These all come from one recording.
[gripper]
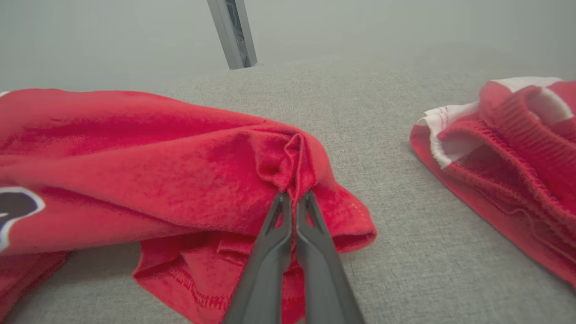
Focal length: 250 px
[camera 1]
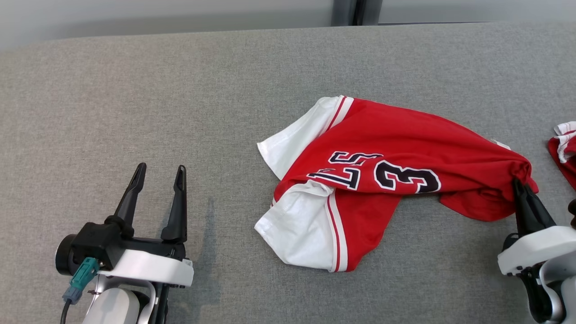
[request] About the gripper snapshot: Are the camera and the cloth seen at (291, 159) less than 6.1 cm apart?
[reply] no
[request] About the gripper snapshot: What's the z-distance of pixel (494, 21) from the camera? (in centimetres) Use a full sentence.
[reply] The camera's distance to pixel (494, 21) comes out to 55.7 cm.
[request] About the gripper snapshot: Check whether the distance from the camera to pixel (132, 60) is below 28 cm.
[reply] no
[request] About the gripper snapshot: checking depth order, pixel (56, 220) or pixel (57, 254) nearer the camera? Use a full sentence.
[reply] The nearer to the camera, of pixel (56, 220) and pixel (57, 254), is pixel (56, 220).
